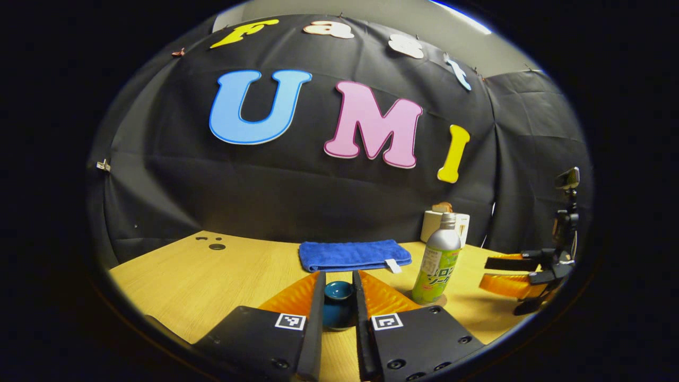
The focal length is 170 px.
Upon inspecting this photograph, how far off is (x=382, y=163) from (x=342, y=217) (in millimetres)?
259

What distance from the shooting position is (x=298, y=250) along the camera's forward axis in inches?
19.15

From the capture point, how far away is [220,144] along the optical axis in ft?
1.368

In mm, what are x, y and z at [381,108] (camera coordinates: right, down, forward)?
(143, -369, 558)

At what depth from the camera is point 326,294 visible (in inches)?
4.06

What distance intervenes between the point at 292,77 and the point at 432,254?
26.86 inches

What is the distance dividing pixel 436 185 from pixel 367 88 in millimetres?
528

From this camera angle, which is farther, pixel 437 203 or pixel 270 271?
pixel 437 203

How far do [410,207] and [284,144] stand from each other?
1.721ft

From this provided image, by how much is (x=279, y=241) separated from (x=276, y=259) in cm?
15.1

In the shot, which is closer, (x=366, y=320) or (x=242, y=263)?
(x=366, y=320)

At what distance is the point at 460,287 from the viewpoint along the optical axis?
26.7cm

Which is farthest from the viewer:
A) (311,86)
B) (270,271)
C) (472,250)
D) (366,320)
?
(472,250)

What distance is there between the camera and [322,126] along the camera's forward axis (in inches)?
20.13

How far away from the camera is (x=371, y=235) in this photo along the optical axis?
618 mm

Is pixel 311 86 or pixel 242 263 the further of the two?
pixel 311 86

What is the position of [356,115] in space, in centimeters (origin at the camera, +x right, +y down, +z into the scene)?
(4.7, -31.3, 53.5)

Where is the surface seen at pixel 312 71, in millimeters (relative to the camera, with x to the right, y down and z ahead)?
(-111, -511, 463)

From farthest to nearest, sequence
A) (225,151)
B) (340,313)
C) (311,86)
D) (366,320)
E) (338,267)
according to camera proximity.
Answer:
(311,86) > (225,151) > (338,267) > (340,313) > (366,320)

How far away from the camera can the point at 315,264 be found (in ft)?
1.194

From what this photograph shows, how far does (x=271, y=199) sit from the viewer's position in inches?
20.28

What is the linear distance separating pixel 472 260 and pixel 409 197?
0.377 metres

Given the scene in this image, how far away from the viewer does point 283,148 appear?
488mm
